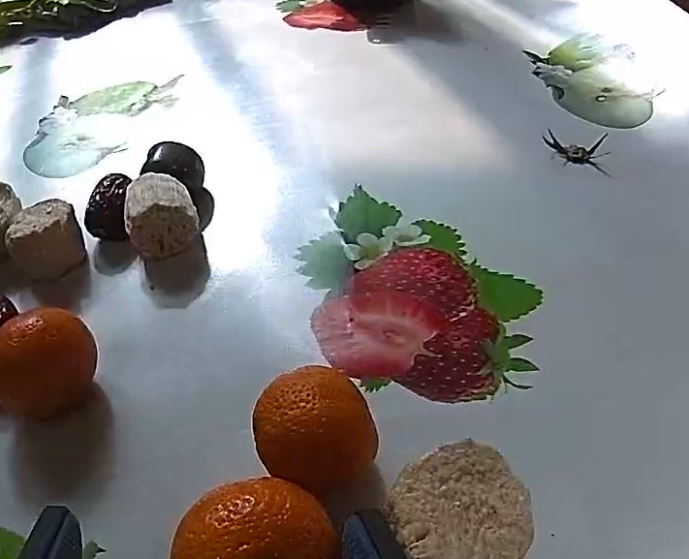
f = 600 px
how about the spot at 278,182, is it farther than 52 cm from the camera No.
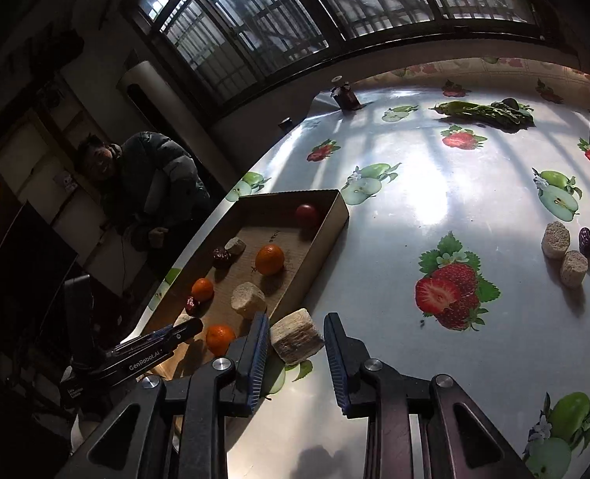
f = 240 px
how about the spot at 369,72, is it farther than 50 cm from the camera Yes.
